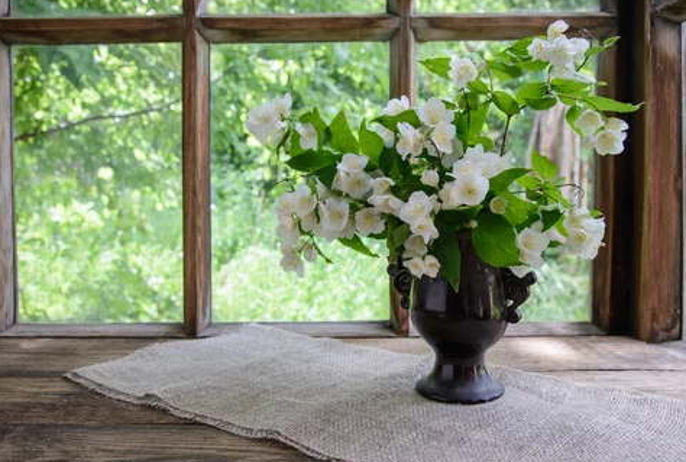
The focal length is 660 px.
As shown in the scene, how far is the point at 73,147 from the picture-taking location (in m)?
1.80

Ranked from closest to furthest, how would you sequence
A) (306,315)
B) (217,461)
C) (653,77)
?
(217,461)
(653,77)
(306,315)

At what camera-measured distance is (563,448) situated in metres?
0.88

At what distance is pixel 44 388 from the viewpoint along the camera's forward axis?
120 cm

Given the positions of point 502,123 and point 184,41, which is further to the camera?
point 502,123

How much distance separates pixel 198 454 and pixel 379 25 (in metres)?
1.03

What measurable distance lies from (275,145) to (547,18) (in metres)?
0.82

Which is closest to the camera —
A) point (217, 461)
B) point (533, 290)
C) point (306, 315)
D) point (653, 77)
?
point (217, 461)

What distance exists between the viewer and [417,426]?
96cm

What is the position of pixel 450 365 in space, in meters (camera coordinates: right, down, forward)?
(0.17, 0.22, 1.06)

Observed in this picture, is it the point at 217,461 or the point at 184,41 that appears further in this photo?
the point at 184,41

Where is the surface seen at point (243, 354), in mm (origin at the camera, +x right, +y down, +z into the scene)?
(-202, 250, 1354)

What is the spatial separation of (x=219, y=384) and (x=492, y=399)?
0.47 m

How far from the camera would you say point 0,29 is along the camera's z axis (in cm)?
154

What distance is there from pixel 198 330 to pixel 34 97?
2.54 feet

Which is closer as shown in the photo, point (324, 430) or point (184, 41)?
point (324, 430)

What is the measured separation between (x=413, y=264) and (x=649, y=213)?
0.79 meters

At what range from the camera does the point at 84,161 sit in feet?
5.96

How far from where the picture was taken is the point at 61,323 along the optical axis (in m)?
1.69

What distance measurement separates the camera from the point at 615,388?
1136 millimetres

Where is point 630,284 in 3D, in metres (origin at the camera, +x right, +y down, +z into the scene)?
(0.68, 0.13, 1.55)

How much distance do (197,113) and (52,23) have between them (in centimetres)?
40

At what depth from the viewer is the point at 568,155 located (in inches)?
87.6
